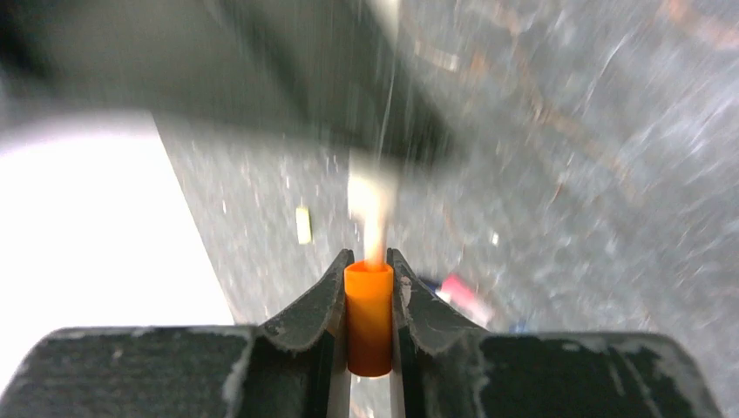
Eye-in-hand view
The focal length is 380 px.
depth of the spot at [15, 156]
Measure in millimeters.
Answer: 513mm
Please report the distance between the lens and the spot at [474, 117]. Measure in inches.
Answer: 8.8in
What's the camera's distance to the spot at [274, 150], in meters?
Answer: 0.387m
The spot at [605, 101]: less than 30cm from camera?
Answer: yep
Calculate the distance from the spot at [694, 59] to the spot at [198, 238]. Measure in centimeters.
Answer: 66.4cm
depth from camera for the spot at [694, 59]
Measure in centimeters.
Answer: 14.9cm
